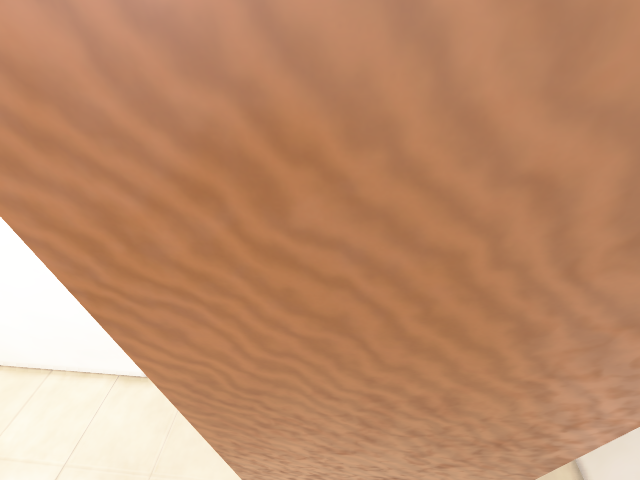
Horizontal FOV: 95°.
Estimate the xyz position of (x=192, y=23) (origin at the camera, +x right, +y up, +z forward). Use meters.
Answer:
(-0.054, 0.092, 0.123)

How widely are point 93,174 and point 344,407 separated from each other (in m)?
0.369

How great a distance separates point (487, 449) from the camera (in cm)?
43.6

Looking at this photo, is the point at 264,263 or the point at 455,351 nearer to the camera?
the point at 264,263

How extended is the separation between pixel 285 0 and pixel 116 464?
4.450 ft

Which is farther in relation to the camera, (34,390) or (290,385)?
(34,390)

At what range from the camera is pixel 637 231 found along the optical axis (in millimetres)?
170

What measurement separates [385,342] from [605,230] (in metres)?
0.177

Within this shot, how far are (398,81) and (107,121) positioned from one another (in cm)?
15.0

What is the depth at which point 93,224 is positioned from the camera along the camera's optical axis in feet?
0.674

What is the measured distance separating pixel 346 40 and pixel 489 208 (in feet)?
0.388

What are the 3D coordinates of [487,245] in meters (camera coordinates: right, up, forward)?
(0.107, -0.004, 0.186)

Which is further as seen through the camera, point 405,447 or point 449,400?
point 405,447

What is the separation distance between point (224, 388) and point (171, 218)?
10.76 inches

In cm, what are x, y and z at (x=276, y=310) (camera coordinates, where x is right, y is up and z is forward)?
(-3.8, -6.1, 25.3)

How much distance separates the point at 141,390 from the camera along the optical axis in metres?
1.139

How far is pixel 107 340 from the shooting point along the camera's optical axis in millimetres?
1004

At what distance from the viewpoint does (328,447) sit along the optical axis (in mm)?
501

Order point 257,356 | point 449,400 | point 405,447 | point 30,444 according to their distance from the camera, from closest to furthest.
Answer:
point 257,356 → point 449,400 → point 405,447 → point 30,444

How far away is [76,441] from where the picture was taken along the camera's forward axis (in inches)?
39.93

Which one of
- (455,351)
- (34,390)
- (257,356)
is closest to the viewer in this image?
(455,351)

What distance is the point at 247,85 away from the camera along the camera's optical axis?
13.7 centimetres

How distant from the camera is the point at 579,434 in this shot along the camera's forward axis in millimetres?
369
